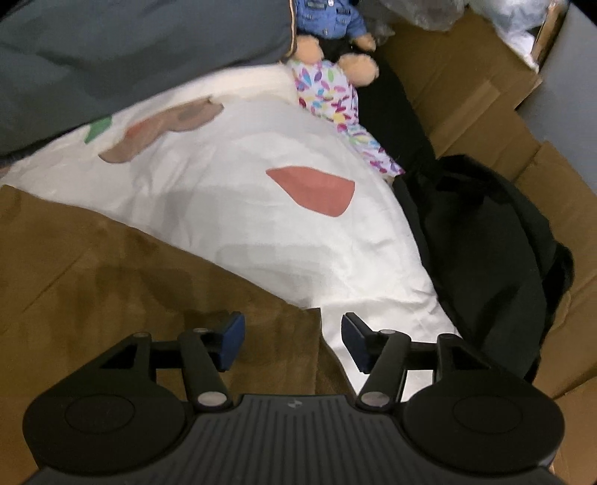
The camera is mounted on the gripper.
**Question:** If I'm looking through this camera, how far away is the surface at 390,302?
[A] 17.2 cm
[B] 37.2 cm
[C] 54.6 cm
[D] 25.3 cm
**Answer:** D

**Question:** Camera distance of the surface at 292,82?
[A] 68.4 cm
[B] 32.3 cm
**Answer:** B

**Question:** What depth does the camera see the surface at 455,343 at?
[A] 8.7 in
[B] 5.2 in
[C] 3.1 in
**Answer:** C

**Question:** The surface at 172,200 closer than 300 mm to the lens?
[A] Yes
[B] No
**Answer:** A

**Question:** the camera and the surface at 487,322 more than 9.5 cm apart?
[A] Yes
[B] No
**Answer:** A

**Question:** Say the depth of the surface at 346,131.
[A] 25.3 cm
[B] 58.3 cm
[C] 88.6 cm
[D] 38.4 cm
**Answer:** D

